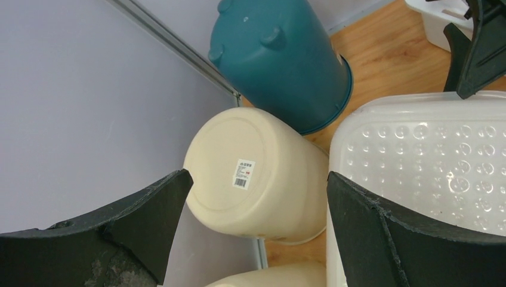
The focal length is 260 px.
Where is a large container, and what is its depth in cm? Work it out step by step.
Pixel: (257, 167)
Endpoints: (248, 236), (268, 113)
Apparent size = sqrt((268 - 248)**2 + (236 - 113)**2) = 125 px
Real size ~ 19.0 cm
Distance = focal length * real size / apparent size = 260 * 19.0 / 125 = 39.5 cm
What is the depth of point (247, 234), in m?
0.393
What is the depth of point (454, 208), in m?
0.268
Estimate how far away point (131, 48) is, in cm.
53.0
